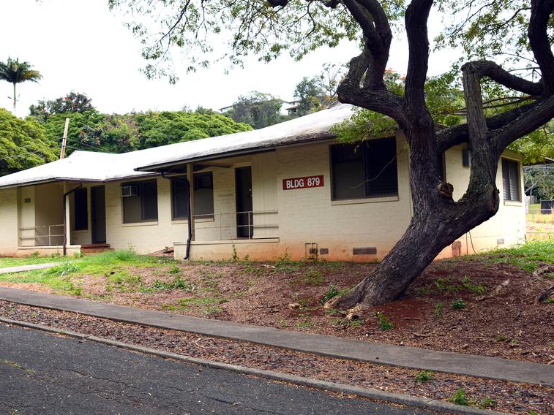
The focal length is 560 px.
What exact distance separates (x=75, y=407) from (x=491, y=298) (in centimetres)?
651

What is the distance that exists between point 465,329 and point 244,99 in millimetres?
59926

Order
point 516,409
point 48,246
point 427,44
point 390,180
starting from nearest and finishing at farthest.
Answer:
point 516,409
point 427,44
point 390,180
point 48,246

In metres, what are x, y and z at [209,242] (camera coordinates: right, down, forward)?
(-2.06, 1.06, 17.09)

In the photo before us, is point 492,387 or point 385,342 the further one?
point 385,342

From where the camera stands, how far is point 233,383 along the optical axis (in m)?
5.79

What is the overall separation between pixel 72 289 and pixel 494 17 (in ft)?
34.4

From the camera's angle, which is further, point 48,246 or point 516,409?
point 48,246

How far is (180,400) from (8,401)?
1.55 meters

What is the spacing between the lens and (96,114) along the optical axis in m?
48.8

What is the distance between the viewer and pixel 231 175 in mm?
18066

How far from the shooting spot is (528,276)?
10.1 metres

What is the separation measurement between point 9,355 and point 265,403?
3.56 m

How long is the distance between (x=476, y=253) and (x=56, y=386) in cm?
1164

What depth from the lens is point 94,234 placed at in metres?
23.1

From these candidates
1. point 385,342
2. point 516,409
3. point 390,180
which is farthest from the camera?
point 390,180

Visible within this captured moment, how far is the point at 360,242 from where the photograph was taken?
46.6 feet

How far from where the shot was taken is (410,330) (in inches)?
311

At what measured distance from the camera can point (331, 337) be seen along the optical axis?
25.6ft

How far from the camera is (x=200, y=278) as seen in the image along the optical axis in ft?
42.7

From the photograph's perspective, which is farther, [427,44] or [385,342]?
[427,44]

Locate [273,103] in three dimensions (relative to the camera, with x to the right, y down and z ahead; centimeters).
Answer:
(-41, -1152, 6209)

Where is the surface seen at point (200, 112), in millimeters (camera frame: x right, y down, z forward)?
(-7691, -9647, 56495)
